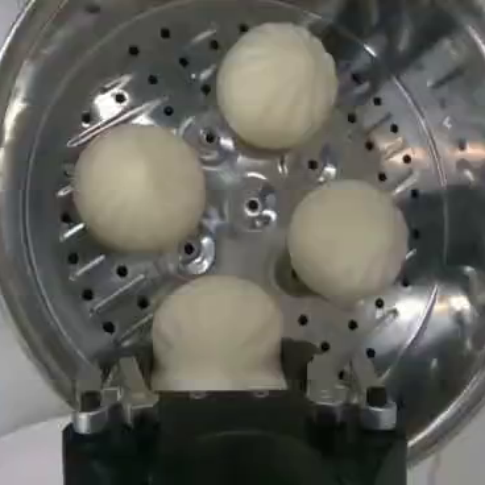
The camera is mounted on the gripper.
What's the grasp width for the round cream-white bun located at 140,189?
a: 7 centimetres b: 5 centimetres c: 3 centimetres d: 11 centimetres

a

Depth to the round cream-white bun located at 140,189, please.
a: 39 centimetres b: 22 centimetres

b

